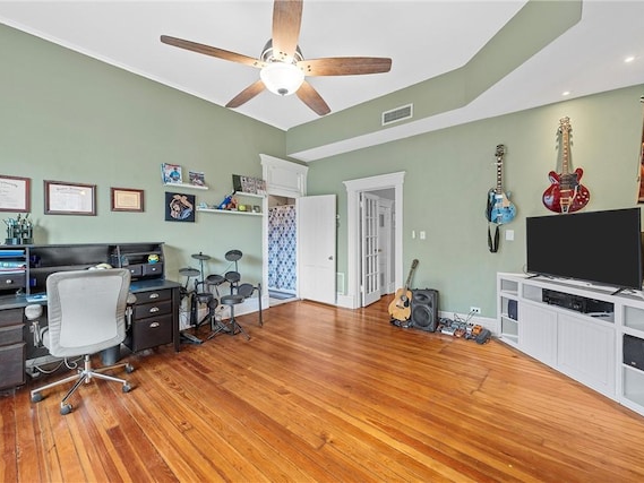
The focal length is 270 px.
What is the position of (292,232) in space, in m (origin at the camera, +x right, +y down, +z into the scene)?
(-0.63, -0.20, 5.89)

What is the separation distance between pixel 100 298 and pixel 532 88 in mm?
4413

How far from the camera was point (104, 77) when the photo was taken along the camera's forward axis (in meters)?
3.06

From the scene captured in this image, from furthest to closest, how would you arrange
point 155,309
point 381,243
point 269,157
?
point 381,243
point 269,157
point 155,309

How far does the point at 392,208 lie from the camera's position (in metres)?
6.11

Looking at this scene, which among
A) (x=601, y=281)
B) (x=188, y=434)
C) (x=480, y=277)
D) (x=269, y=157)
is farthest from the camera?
(x=269, y=157)

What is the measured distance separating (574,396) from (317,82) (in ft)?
13.5

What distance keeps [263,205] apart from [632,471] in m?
4.57

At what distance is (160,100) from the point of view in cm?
348

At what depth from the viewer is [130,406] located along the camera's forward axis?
2068 millimetres

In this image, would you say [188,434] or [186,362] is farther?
[186,362]

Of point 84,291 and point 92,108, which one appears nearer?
point 84,291

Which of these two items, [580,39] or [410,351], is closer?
[580,39]

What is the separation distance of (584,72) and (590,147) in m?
0.81

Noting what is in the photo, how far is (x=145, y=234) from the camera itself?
3.37 meters

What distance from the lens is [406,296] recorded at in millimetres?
3811

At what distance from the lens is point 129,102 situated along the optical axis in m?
3.24

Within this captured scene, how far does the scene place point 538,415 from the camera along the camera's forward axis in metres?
1.92

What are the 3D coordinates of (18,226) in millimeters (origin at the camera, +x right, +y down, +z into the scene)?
(-2777, -135, 2500)

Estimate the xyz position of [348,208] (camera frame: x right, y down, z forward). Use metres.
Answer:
(0.47, -0.58, 4.78)

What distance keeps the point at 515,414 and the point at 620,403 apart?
88 cm

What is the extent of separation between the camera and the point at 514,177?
10.8 feet

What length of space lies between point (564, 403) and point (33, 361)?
15.3 feet
